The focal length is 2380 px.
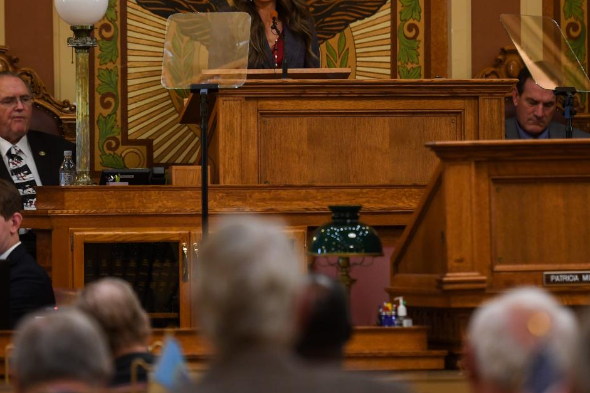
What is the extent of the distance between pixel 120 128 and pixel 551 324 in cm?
1135

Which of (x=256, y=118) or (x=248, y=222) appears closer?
(x=248, y=222)

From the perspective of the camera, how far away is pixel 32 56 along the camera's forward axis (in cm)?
1525

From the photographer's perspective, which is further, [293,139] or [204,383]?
[293,139]

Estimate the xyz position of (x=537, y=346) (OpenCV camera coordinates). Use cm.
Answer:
(41, 26, 407)

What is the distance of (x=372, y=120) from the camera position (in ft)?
37.1

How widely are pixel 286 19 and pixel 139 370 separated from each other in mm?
7497

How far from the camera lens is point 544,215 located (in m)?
9.24

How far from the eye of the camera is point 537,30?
422 inches

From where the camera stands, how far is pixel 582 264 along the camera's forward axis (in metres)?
9.13

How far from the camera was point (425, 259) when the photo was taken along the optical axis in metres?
9.65

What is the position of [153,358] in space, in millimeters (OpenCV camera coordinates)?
(-342, 392, 5768)

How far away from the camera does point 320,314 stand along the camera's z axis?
5.17 meters

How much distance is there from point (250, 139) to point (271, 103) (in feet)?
0.67

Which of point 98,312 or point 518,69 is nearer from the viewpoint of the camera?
point 98,312

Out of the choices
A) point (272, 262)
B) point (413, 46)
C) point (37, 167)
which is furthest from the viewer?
point (413, 46)

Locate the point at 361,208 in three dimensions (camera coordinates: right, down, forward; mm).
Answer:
(294, 53, 10546)

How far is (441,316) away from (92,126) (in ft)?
21.3

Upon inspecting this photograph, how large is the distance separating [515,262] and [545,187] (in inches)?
13.7

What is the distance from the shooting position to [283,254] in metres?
3.84

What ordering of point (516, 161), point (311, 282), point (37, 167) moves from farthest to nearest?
point (37, 167) → point (516, 161) → point (311, 282)

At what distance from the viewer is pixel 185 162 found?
15.6 m

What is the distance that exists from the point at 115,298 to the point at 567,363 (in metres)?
2.19
